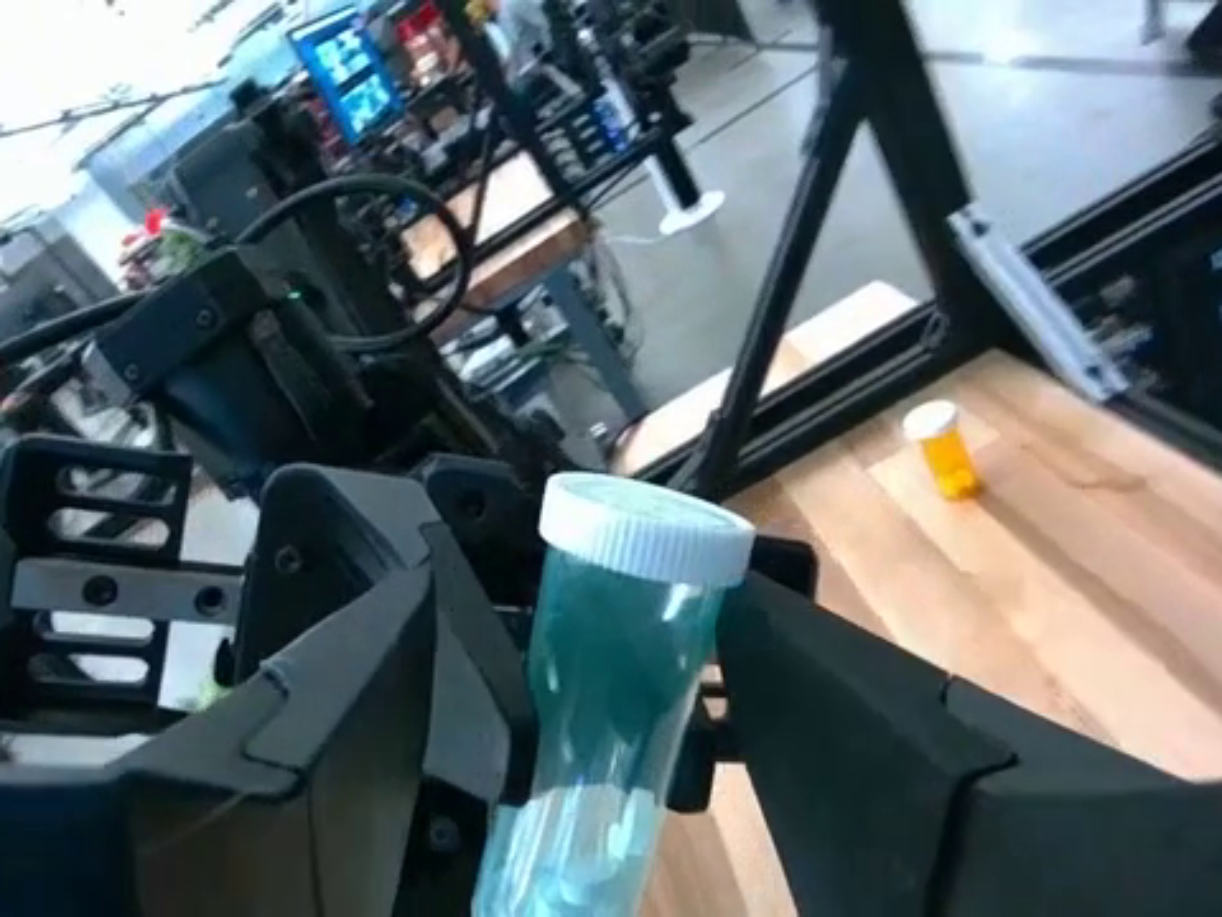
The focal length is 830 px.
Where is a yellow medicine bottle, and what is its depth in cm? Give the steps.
Location: (933, 419)
Edge pixels: (925, 403), (955, 498)
Span in the image = √((955 − 925)² + (498 − 403)²) = 100 px
Physical span ≈ 6.3 cm
Distance from the camera = focal length × physical span ÷ span in the image = 830 × 6.3 ÷ 100 = 52.3 cm
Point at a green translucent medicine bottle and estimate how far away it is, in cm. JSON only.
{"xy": [650, 548], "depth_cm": 9.6}
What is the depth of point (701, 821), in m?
0.438
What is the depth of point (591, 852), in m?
0.100
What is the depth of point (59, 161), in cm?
477.4
